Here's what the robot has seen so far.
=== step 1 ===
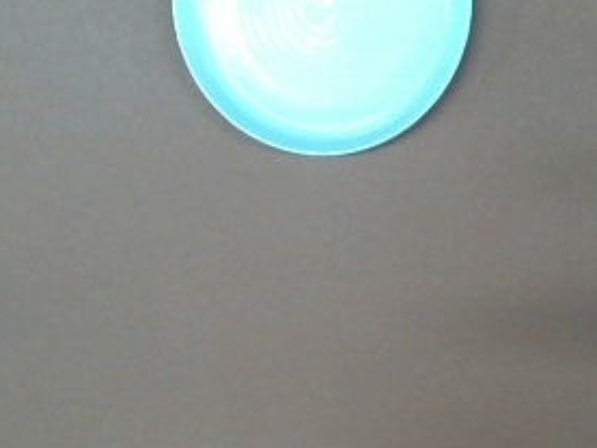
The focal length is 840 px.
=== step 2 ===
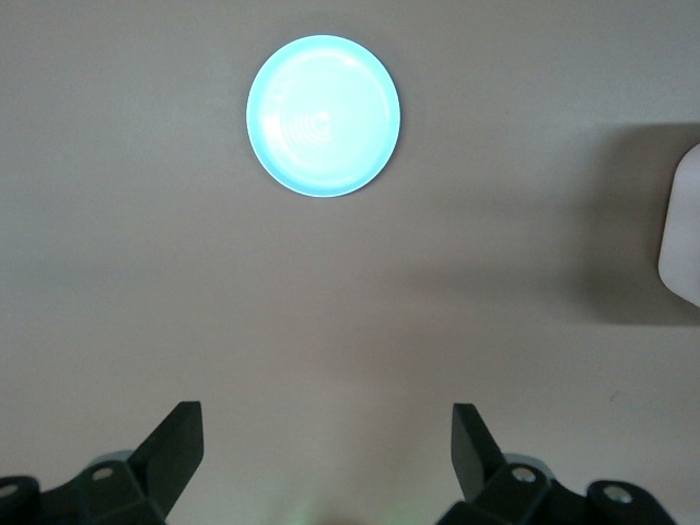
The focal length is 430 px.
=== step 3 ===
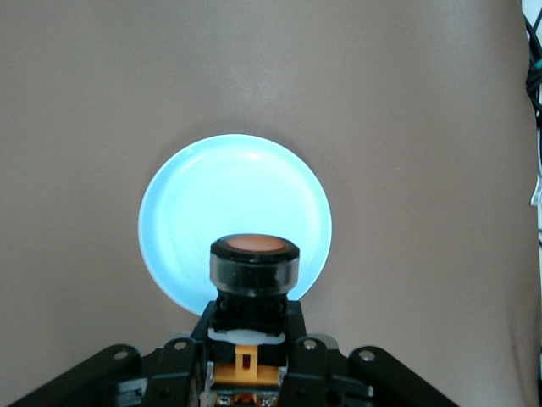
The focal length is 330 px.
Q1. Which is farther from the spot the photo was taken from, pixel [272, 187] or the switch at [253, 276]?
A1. pixel [272, 187]

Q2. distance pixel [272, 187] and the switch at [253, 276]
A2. 21.5 cm

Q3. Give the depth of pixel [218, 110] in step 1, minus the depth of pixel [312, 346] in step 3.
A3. 45.0 cm

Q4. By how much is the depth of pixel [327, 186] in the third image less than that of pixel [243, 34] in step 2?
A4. 17.0 cm

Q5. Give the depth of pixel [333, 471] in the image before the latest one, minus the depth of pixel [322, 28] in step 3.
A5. 34.5 cm

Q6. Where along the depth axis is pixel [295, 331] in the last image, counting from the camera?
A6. 13.0 cm

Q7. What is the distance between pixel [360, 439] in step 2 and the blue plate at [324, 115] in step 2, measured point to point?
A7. 46.4 cm

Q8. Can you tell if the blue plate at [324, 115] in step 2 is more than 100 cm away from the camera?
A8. no

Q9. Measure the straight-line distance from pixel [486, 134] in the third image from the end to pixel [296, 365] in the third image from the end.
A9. 20.6 cm

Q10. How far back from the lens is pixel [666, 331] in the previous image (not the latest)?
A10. 56.8 cm

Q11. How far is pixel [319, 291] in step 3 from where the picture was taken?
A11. 35.3 cm

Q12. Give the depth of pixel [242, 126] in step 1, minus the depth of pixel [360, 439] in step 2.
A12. -9.2 cm

